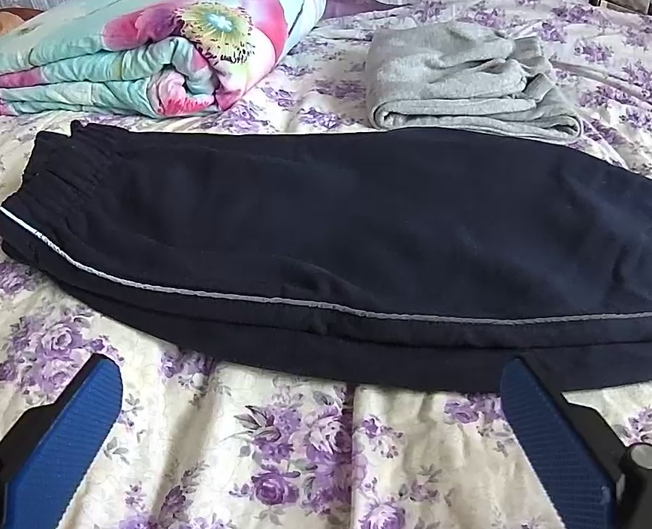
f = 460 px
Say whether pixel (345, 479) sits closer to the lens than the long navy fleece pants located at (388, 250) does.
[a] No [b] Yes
[b]
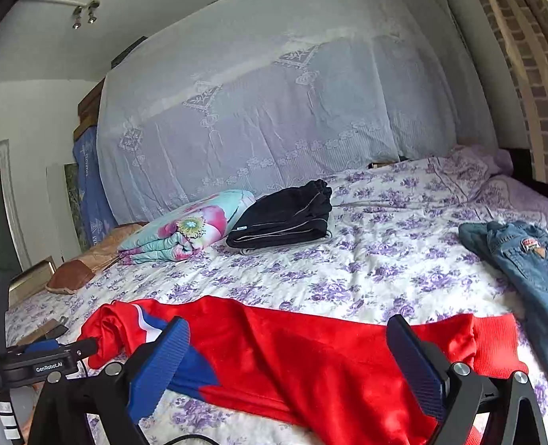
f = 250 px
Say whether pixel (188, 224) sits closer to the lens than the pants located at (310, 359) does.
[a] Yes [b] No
[b]
